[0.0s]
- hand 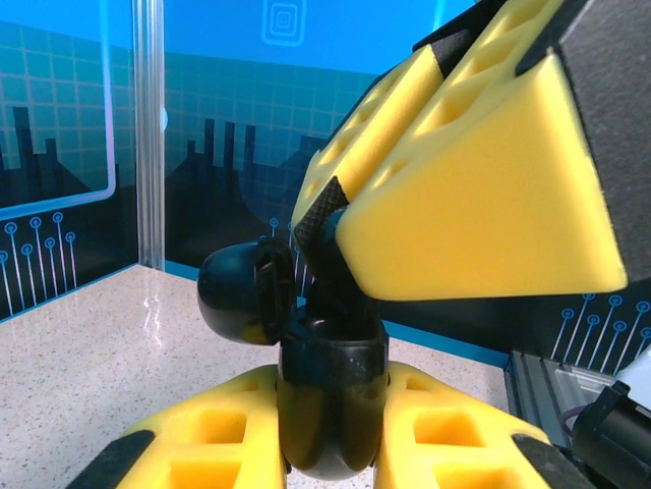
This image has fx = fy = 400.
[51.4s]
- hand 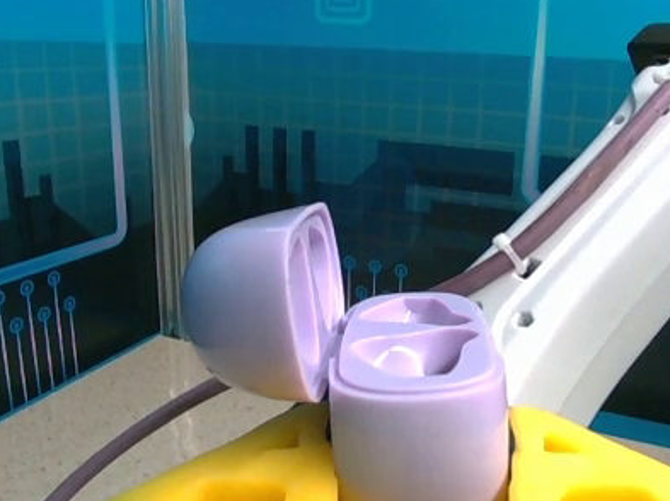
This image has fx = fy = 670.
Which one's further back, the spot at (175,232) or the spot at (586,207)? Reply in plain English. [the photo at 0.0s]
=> Comparing how far the spot at (175,232) and the spot at (586,207) are from the camera, the farther is the spot at (175,232).
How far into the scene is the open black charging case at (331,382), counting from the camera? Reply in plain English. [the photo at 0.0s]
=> The open black charging case at (331,382) appears at a camera distance of 0.070m.
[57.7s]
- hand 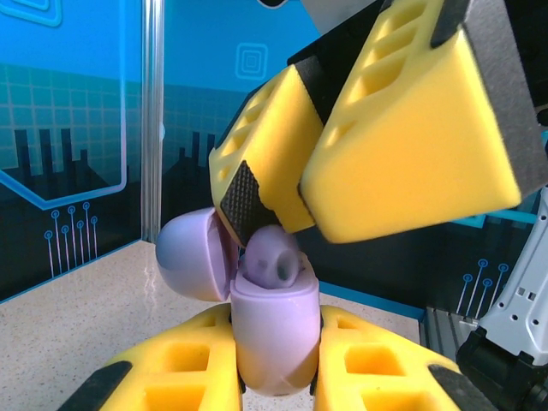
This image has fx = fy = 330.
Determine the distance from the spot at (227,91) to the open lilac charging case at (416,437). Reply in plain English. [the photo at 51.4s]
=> The real-world distance between the spot at (227,91) and the open lilac charging case at (416,437) is approximately 0.882m.
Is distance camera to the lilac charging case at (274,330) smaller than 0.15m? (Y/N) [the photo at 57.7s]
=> Y
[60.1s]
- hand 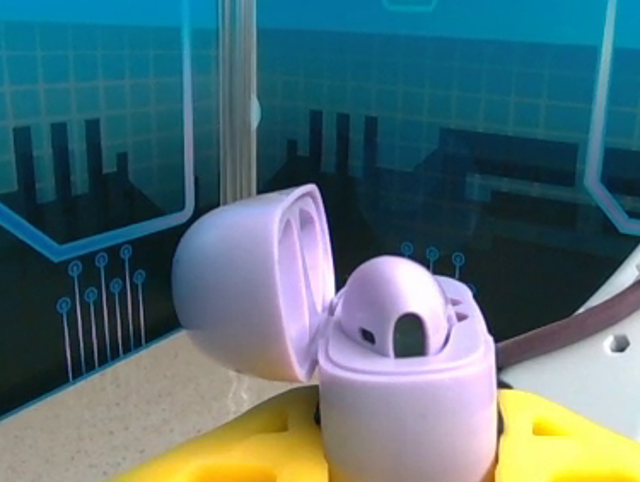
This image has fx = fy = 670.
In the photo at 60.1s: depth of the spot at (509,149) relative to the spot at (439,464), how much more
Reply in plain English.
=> The depth offset of the spot at (509,149) relative to the spot at (439,464) is 0.703m.
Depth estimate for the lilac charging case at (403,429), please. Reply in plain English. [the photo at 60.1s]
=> Relative to the camera, the lilac charging case at (403,429) sits at a depth of 0.068m.
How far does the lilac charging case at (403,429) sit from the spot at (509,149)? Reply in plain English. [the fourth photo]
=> As the crow flies, the spot at (509,149) to the lilac charging case at (403,429) is 0.749m.
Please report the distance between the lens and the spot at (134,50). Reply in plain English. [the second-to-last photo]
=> The spot at (134,50) has a depth from the camera of 0.780m.
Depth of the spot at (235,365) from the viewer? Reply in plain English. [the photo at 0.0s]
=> The picture puts the spot at (235,365) at a depth of 0.541m.
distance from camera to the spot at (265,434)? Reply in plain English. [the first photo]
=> The spot at (265,434) has a depth from the camera of 0.070m.
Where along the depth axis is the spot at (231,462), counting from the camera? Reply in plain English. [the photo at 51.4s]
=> Looking through the camera, the spot at (231,462) is about 0.077m away.
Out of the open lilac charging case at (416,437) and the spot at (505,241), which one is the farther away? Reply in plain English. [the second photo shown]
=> As for the open lilac charging case at (416,437) and the spot at (505,241), the farther away is the spot at (505,241).
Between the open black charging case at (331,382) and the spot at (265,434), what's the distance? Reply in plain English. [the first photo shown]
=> The estimated distance from the spot at (265,434) to the open black charging case at (331,382) is 0.015m.
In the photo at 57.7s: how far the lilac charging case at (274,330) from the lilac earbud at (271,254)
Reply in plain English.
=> The Euclidean distance from the lilac charging case at (274,330) to the lilac earbud at (271,254) measures 0.015m.
